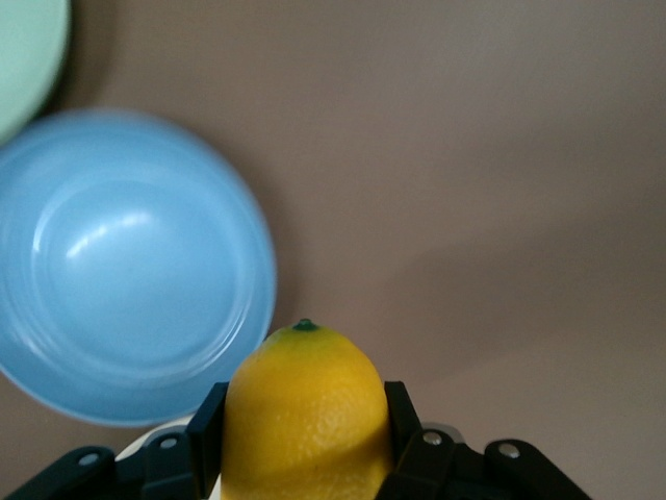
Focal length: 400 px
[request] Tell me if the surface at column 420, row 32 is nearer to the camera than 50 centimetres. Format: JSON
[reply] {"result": true}
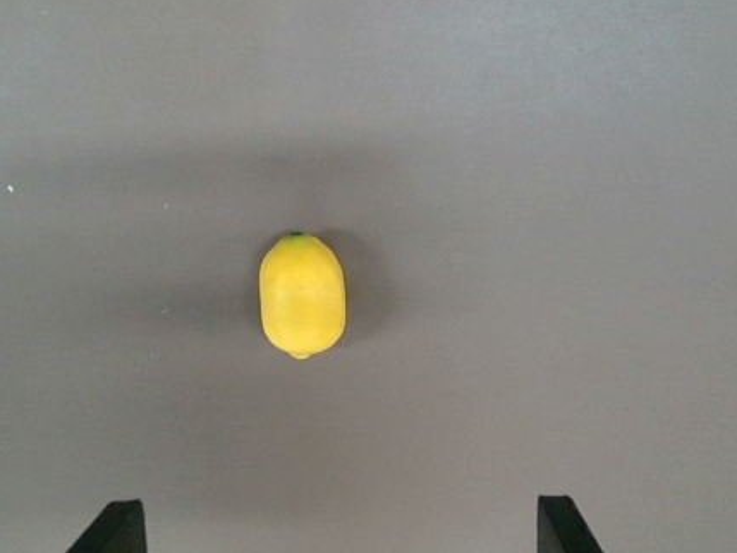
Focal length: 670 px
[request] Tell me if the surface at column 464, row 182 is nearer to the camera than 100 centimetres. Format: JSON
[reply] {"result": true}
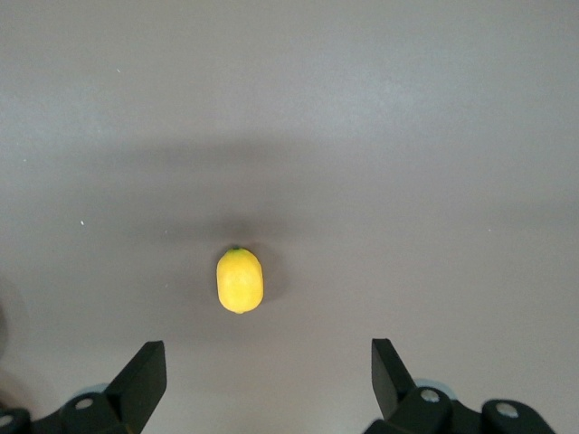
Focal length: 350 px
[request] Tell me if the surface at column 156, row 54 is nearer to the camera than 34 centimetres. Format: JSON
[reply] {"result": false}
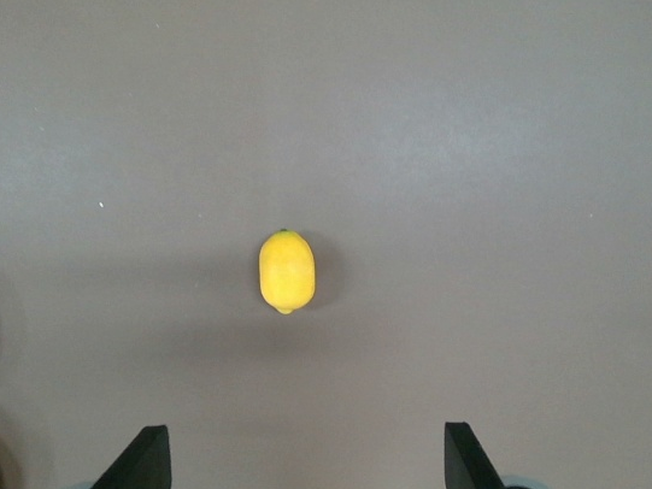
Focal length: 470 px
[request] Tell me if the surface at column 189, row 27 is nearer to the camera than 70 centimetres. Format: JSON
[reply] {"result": true}
